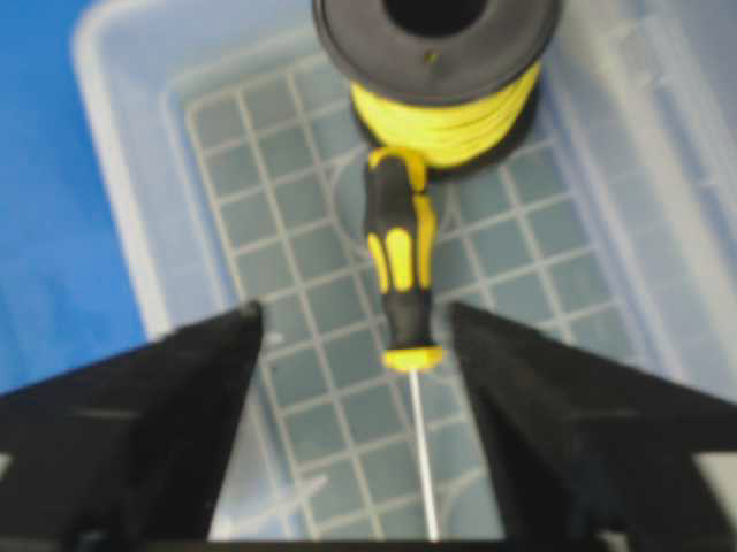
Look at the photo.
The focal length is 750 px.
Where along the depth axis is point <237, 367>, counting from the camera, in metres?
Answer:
0.130
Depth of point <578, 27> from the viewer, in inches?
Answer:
12.4
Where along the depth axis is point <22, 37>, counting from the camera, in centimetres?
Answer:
35.7
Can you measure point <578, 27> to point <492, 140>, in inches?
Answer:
2.5
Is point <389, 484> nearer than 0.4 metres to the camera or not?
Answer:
yes
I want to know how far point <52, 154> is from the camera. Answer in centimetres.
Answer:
34.9
